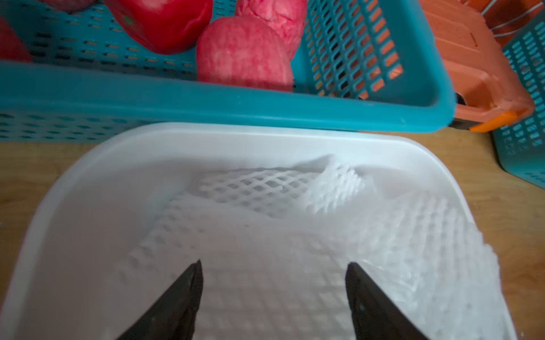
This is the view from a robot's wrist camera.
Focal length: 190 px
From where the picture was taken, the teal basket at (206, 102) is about 6.5 cm away.
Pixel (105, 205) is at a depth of 9.4 cm.
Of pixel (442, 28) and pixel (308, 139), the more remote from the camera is pixel (442, 28).
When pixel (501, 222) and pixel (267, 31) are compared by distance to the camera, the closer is pixel (267, 31).
